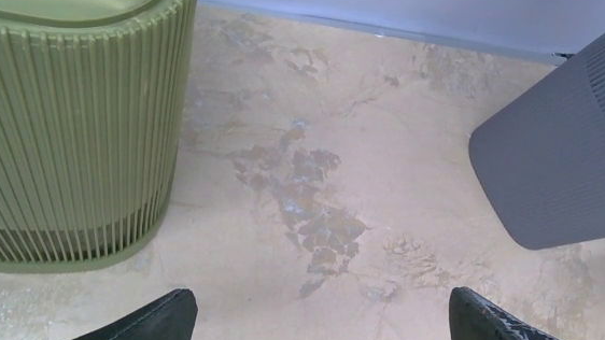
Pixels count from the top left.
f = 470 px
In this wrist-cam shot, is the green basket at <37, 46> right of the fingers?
no
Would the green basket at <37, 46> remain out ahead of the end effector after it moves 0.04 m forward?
yes
